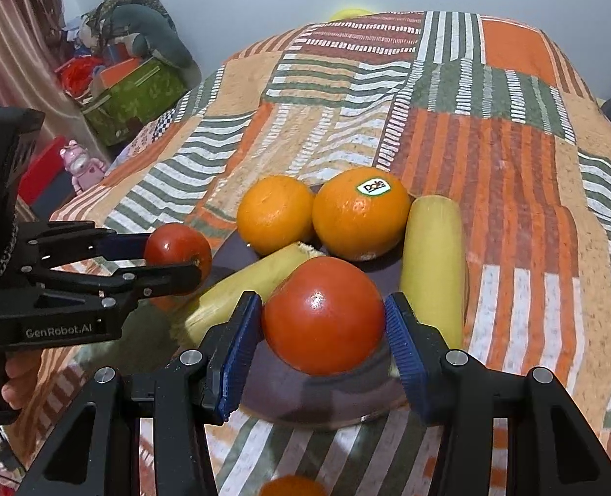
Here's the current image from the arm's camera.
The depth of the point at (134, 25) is 99.8 cm.
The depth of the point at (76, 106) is 116.0 cm.
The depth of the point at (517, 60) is 28.6 cm.
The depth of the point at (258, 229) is 21.7 cm.
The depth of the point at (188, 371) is 7.2 cm.
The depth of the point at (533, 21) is 62.3 cm.
